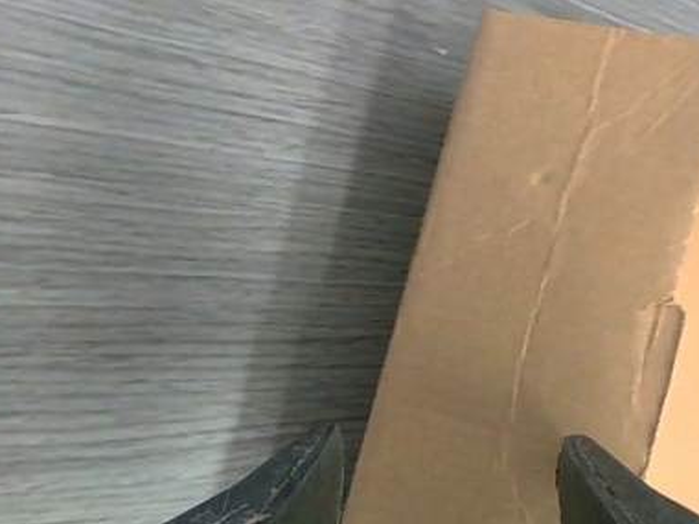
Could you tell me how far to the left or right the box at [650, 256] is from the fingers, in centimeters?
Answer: right 4.5
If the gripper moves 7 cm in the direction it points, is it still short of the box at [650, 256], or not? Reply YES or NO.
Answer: NO
